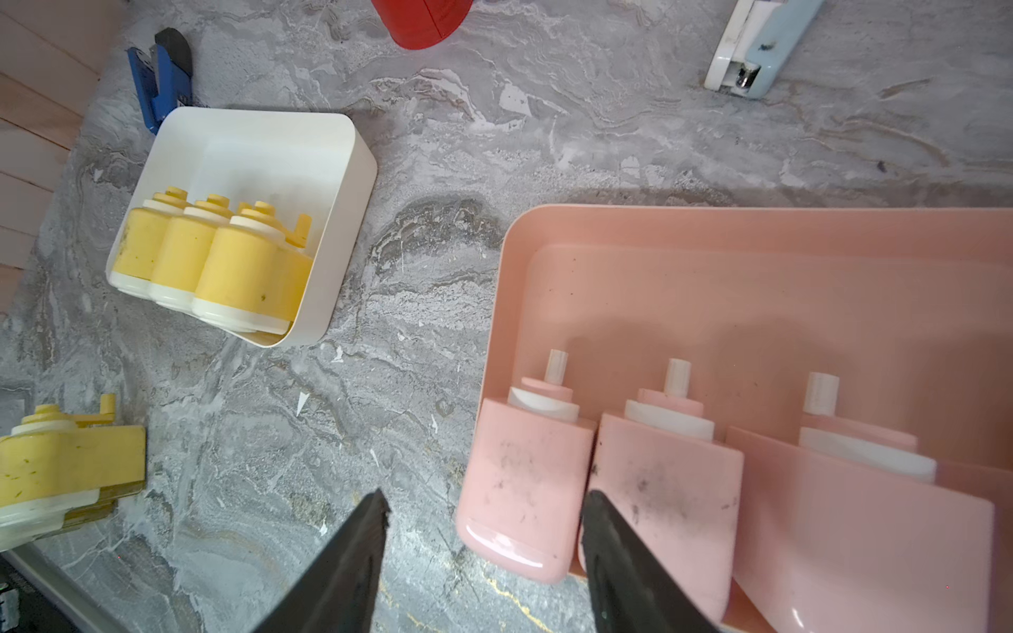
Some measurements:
Measure the width of the outermost pink sharpener located at (521, 476) from the image. Give it in mm.

52

What is the length of the outermost pink sharpener located at (521, 476) at its widest or tallest, whichever is longer, in mm?

108

What's the distance from my viewpoint to the pink tray located at (767, 264), in mm?

208

